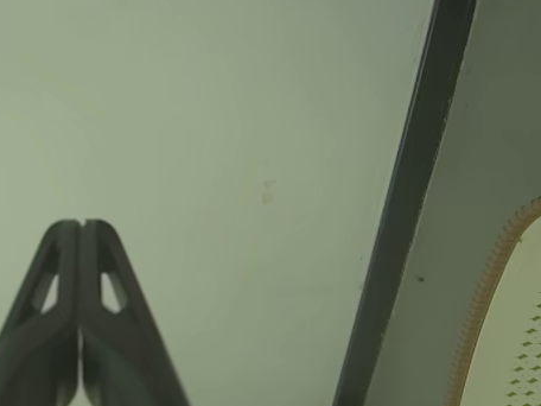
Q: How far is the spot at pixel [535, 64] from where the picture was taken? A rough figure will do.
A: 25 in
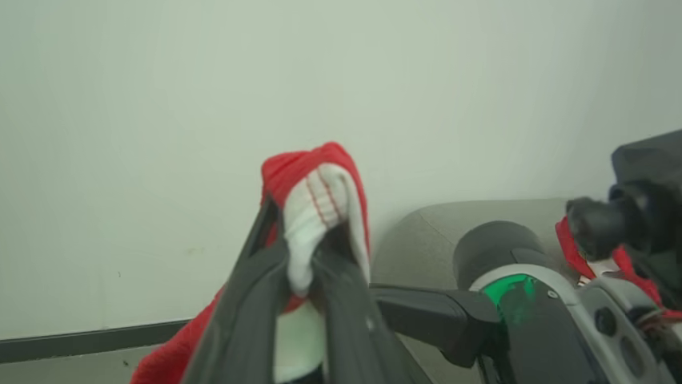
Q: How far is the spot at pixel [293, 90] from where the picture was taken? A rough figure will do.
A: 25 in
